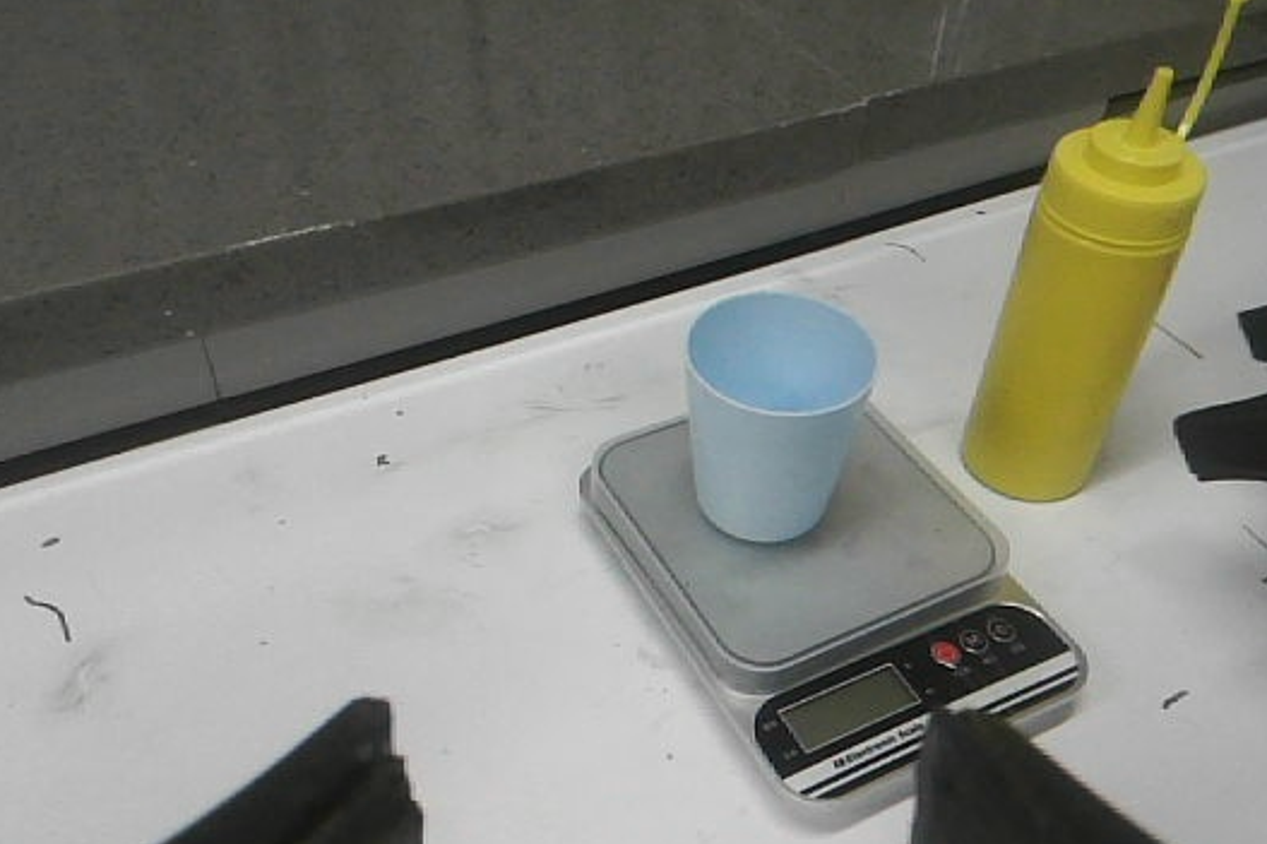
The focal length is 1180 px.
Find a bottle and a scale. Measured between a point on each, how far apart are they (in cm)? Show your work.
Bottle: at (1123, 183), depth ≈ 44.7 cm
Scale: at (830, 636), depth ≈ 46.2 cm
Gap in the image plane ≈ 20.3 cm
Depth gap = 46.2 − 44.7 = 1.5 cm
Straight-line distance = √(gap in the image plane² + depth gap²) = √(20.3² + 1.5²) = 20.4 cm
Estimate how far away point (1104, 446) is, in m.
0.603
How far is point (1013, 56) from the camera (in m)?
0.702
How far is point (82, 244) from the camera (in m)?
0.522
